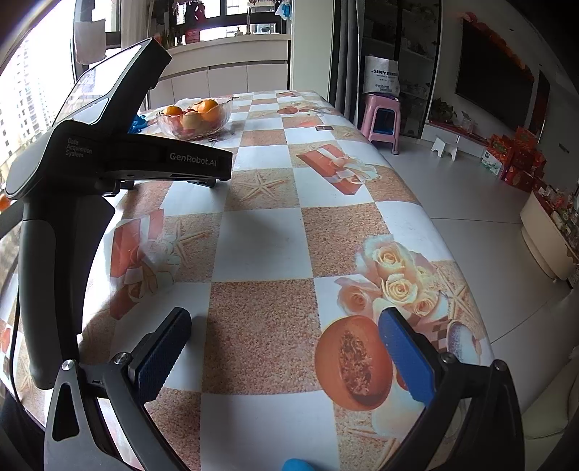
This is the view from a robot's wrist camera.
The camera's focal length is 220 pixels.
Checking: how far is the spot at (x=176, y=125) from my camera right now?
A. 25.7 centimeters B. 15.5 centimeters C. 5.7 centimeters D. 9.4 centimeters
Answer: A.
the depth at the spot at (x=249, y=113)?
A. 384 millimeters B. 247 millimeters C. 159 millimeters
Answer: A.
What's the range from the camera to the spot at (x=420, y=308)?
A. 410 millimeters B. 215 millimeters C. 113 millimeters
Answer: C.
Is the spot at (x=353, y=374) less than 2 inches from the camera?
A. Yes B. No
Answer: B.
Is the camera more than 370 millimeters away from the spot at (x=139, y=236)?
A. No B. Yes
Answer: A.
